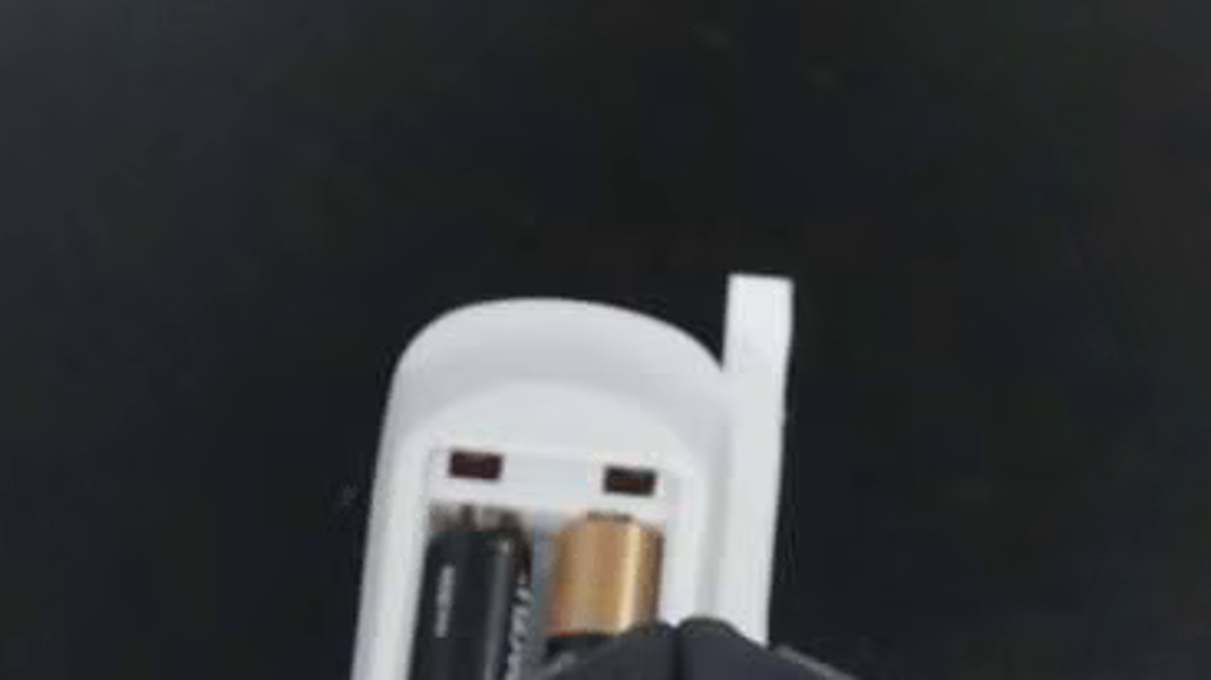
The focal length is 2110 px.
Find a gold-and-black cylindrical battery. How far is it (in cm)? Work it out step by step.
Location: (608, 559)
Edges: (553, 585), (658, 592)
Apparent span = √((658 - 553)² + (592 - 585)²) = 105 px
Physical span ≈ 1.4 cm
Depth = focal length · physical span / apparent span = 2110 · 1.4 / 105 = 28.1 cm
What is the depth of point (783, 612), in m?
0.29
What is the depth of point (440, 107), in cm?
31.6
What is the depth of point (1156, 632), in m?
0.29
